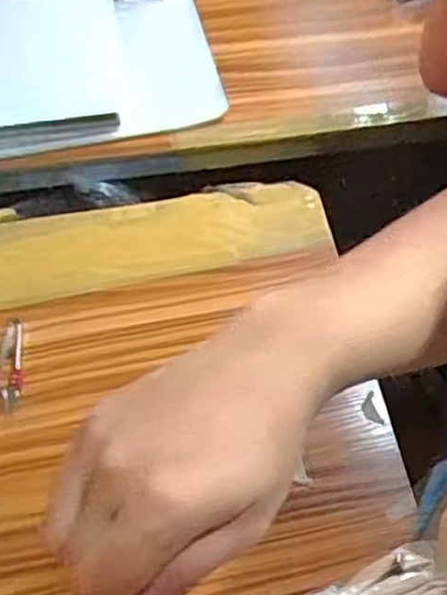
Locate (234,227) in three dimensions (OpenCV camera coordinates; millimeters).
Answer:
(14, -64, 744)

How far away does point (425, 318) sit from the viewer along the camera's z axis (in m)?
0.339

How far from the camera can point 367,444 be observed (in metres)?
0.575

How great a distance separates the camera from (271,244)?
72.6 cm

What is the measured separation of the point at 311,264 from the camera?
2.296 feet

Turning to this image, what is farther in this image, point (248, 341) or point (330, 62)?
point (330, 62)

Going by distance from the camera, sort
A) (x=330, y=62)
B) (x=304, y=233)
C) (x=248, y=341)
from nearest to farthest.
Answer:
(x=248, y=341)
(x=304, y=233)
(x=330, y=62)

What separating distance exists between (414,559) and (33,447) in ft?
1.218

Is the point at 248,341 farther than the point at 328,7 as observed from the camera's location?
No

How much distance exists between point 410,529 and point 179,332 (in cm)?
27.5

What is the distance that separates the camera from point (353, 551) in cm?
52.7

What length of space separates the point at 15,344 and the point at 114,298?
0.314ft

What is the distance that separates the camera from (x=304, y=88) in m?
0.865

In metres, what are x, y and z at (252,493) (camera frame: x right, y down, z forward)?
(0.011, 0.079, 0.282)

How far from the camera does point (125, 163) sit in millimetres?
826

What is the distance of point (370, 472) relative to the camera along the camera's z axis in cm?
56.5

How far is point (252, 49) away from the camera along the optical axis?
2.989 ft

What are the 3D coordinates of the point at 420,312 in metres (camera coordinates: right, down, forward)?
(0.094, 0.007, 0.338)

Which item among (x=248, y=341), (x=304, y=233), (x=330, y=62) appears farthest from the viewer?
(x=330, y=62)

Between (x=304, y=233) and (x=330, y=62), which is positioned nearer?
(x=304, y=233)

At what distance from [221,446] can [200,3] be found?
78.6 centimetres

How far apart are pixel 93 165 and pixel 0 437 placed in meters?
0.328

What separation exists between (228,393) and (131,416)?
0.040m
